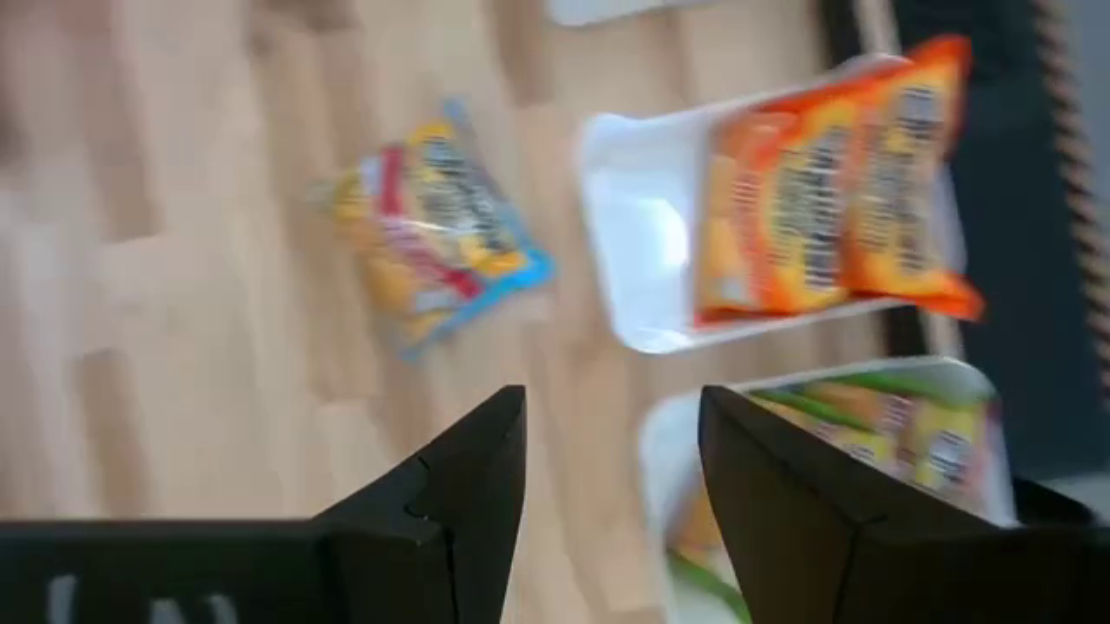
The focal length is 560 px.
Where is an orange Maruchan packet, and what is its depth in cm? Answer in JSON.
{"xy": [895, 267], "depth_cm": 29.7}
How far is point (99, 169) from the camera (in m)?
0.403
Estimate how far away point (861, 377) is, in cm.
34.3
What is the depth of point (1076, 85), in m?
1.194
